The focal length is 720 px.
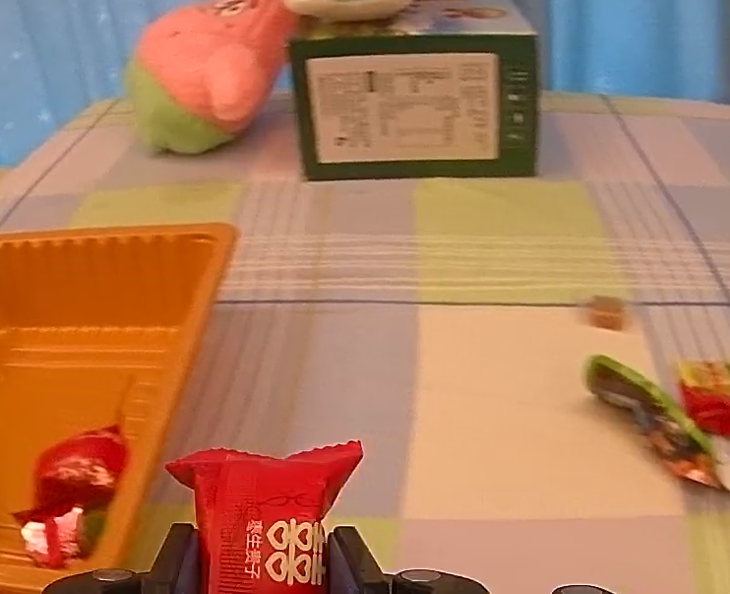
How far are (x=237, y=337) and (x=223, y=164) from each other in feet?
0.876

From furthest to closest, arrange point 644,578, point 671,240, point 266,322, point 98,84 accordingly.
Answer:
point 98,84
point 671,240
point 266,322
point 644,578

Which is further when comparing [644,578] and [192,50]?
[192,50]

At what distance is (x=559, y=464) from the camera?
37.5cm

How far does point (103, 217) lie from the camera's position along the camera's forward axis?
0.621 meters

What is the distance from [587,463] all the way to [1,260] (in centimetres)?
40.2

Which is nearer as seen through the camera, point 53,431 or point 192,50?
point 53,431

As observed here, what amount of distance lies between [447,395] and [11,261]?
30.9 cm

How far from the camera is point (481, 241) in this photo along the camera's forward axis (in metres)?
0.548

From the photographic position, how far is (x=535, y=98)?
0.593m

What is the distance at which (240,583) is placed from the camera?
0.128 m

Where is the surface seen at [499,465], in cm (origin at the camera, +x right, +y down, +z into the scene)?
(7.2, 8.7, 37.7)

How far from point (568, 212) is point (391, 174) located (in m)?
0.156

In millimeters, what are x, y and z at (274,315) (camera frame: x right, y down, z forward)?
(-60, 12, 491)

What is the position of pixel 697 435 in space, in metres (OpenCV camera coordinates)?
(0.172, 0.066, 0.346)

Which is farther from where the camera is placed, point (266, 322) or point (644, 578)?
point (266, 322)

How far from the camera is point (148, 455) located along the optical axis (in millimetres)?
304

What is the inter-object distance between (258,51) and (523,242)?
0.327 meters

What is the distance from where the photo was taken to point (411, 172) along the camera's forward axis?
63.5 cm

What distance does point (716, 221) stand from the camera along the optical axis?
567 mm

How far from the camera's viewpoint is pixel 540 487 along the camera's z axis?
1.190 ft

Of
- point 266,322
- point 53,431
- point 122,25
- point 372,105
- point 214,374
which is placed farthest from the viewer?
point 122,25

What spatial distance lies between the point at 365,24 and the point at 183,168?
225 mm
